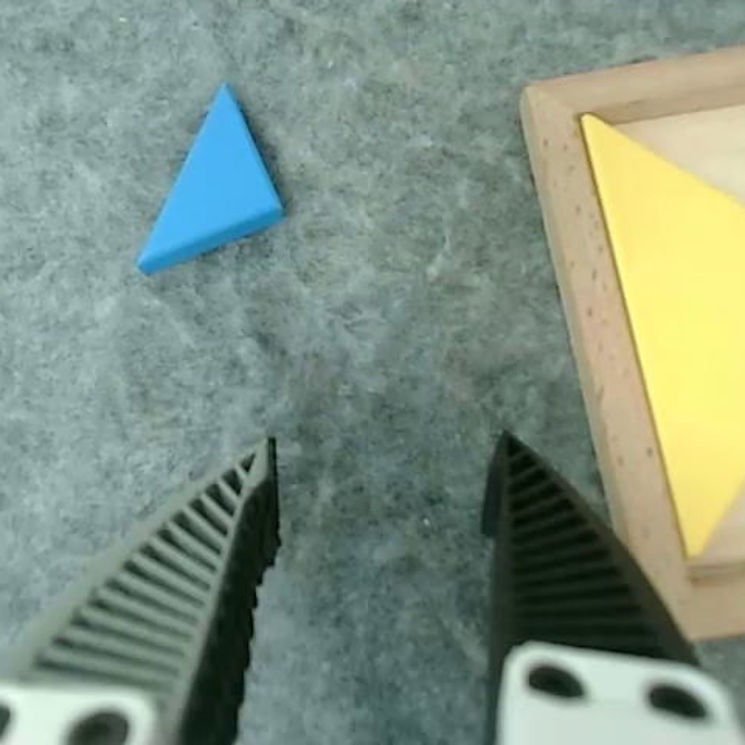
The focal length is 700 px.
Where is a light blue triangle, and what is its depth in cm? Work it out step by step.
Pixel: (211, 188)
Endpoints: (177, 174), (277, 221)
Apparent size = √((277 - 177)² + (221 - 174)²) = 110 px
Physical size ≈ 2.4 cm
Depth = focal length × physical size / apparent size = 700 × 2.4 / 110 = 15.3 cm
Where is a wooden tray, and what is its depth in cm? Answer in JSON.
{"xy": [571, 249], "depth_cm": 14.4}
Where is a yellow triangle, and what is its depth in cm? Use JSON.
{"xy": [713, 309], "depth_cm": 13.9}
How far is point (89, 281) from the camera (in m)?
0.155
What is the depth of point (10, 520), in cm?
14.8
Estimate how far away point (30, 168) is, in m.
0.161
